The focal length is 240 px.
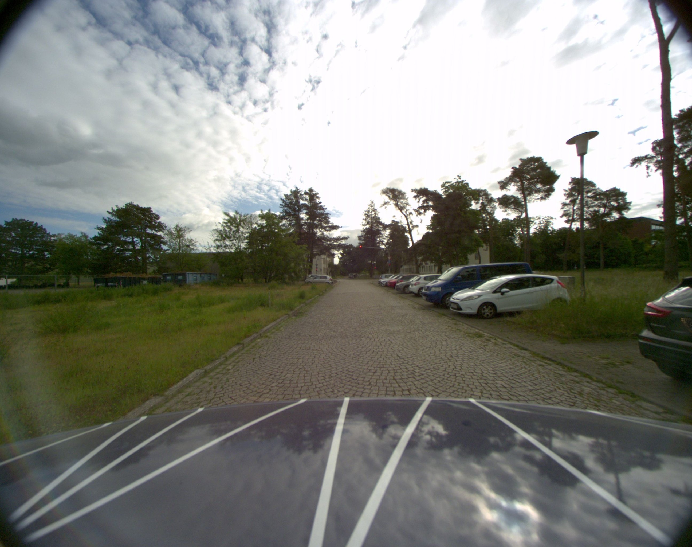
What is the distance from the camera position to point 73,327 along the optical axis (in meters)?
6.82

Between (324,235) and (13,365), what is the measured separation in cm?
5163

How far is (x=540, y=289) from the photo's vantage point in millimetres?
8325

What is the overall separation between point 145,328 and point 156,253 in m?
62.4

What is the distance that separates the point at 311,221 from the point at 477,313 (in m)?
49.0

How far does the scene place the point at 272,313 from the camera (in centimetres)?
981

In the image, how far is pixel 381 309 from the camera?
35.8ft

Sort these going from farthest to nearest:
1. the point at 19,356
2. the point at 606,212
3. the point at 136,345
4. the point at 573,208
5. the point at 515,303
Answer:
the point at 573,208 > the point at 606,212 > the point at 515,303 > the point at 136,345 > the point at 19,356

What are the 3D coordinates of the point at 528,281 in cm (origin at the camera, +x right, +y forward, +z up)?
(712, 956, -22)

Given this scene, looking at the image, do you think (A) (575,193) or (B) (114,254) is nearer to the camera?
(B) (114,254)

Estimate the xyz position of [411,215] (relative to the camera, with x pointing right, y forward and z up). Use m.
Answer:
(13.72, 51.88, 13.03)

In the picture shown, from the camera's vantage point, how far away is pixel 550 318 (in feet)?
21.3

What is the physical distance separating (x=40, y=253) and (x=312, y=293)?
79.2 metres

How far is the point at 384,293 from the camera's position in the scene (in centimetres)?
1908

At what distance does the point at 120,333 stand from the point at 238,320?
3.05 metres

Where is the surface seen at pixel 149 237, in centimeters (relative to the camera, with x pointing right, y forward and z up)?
(-4523, 5542, 890)

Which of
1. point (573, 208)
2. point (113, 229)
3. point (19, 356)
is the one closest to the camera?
point (19, 356)

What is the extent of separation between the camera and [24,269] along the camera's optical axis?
56.9 meters

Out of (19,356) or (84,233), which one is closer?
(19,356)

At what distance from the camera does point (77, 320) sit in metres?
6.96

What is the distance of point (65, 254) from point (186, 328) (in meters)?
76.1

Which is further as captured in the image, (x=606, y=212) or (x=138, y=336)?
(x=606, y=212)

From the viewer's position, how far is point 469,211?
44.4 m
